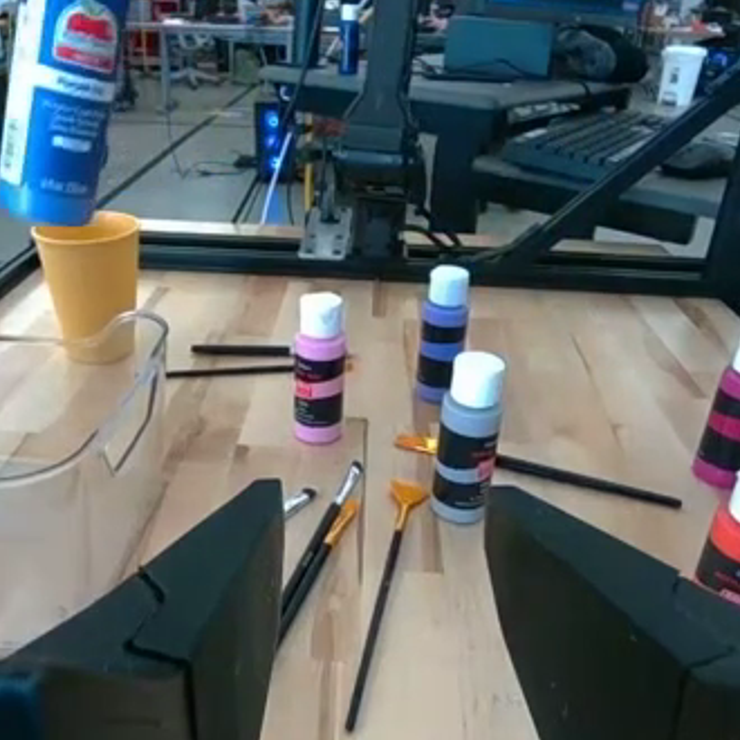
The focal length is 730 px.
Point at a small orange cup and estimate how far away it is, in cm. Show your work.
Position in the image: (88, 288)
Opposite edges: (51, 298), (137, 280)
Size in the image = √((137 - 51)² + (298 - 280)²) = 88 px
True size ≈ 6.6 cm
Depth = focal length · true size / size in the image = 730 · 6.6 / 88 = 54.8 cm
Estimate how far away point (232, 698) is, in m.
0.07
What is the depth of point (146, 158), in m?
3.51
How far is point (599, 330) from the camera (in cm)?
62.6
